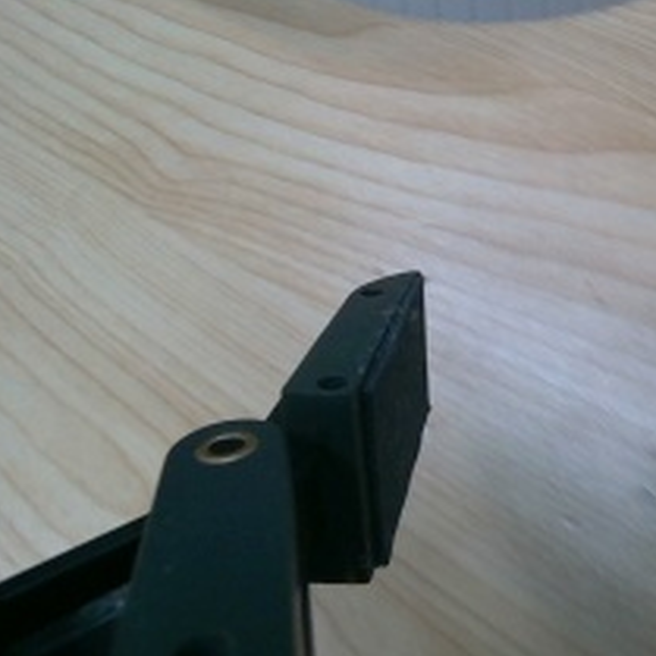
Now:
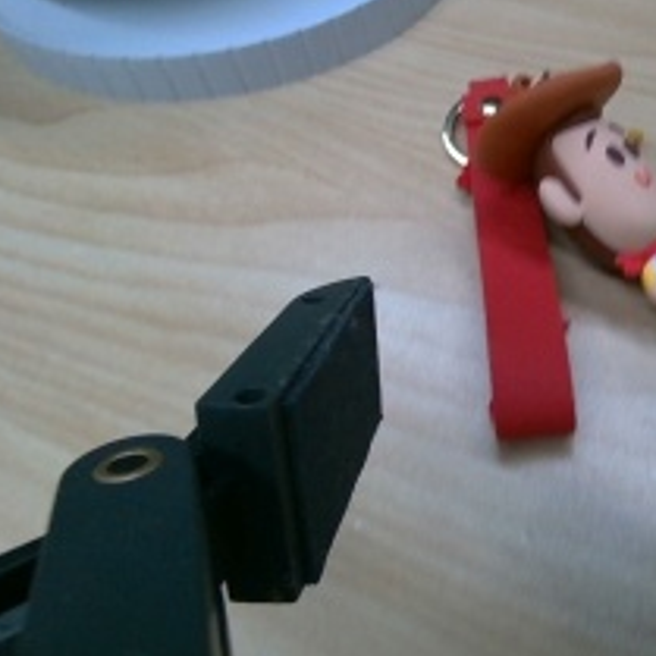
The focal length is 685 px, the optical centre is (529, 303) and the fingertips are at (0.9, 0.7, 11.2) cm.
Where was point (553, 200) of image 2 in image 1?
out of view
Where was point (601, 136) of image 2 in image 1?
out of view
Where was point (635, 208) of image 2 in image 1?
out of view
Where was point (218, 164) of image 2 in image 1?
[530, 88]
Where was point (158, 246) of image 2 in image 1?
[484, 166]
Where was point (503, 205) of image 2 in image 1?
out of view
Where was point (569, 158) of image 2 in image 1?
out of view
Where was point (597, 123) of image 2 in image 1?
out of view
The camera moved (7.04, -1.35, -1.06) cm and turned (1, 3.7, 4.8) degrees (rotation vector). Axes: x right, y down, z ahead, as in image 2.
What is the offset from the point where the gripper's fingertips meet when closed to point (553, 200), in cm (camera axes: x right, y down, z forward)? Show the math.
Match in image 1: out of view, so can't triangulate
Depth ~ 14.5 cm
Right of the camera = (x - centre x) * depth / focal length = (553 - 529) * 14.5 / 685 = 0.5 cm
Down from the camera = (y - centre y) * depth / focal length = (200 - 303) * 14.5 / 685 = -2.2 cm
From the fingertips = (right, down, depth) - fingertips = (0.5, -2.2, 14.5) - (0.9, 0.7, 11.2) = (-0.4, -2.9, 3.3) cm
Between the fingers? no
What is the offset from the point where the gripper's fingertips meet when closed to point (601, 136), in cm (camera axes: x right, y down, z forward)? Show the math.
Match in image 1: out of view, so can't triangulate
Depth ~ 14.8 cm
Right of the camera = (x - centre x) * depth / focal length = (601 - 529) * 14.8 / 685 = 1.6 cm
Down from the camera = (y - centre y) * depth / focal length = (136 - 303) * 14.8 / 685 = -3.6 cm
From the fingertips = (right, down, depth) - fingertips = (1.6, -3.6, 14.8) - (0.9, 0.7, 11.2) = (0.7, -4.3, 3.6) cm
Between the fingers? no
